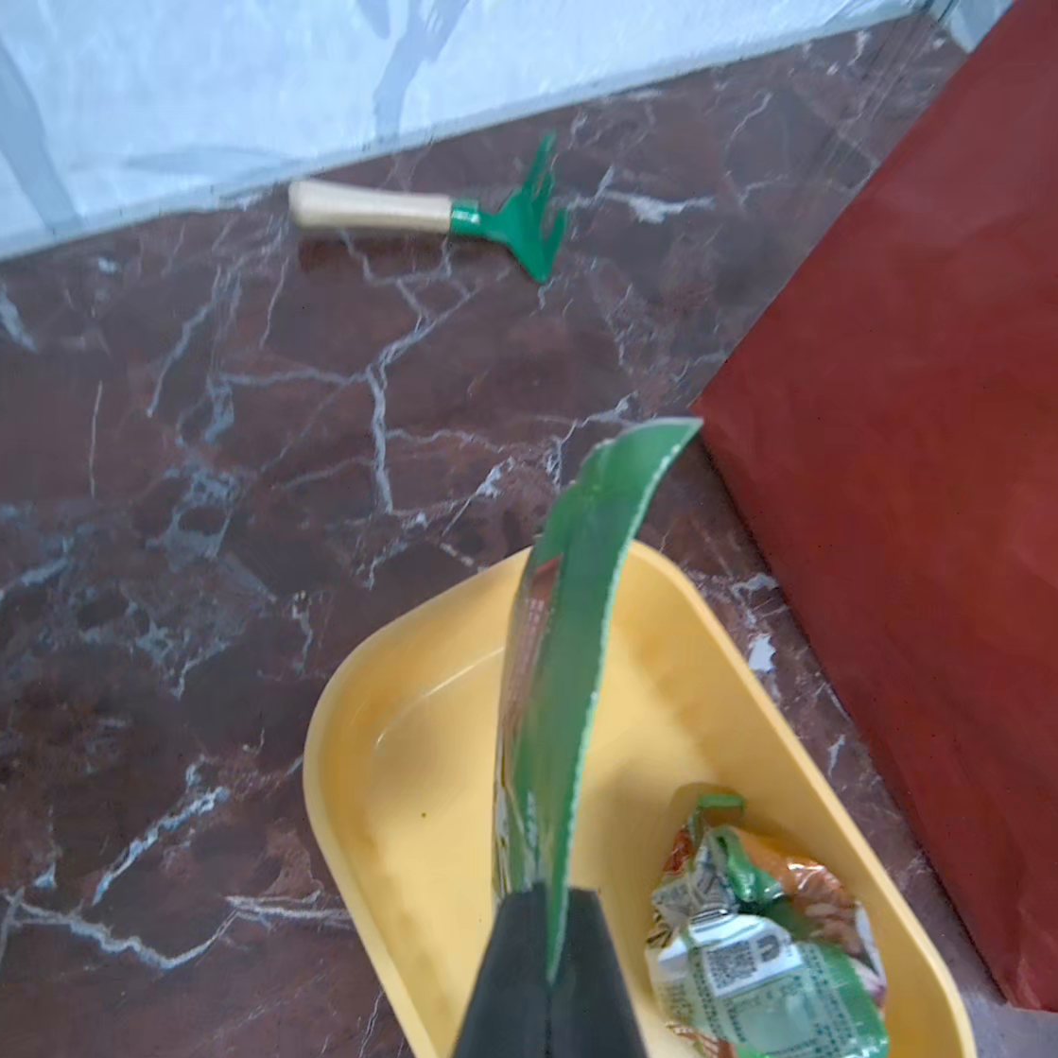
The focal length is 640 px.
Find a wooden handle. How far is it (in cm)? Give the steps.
Position in the image: (328, 206)
Edges: (289, 204), (451, 207)
Apparent span = sqrt((451 - 289)^2 + (207 - 204)^2) = 162 px
True span ≈ 8.9 cm
Distance from the camera = focal length * true span / apparent span = 640 * 8.9 / 162 = 35.2 cm
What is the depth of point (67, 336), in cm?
31.8
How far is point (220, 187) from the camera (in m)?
0.374
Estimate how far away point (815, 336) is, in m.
0.273
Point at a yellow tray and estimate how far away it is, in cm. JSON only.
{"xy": [694, 730], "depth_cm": 29.1}
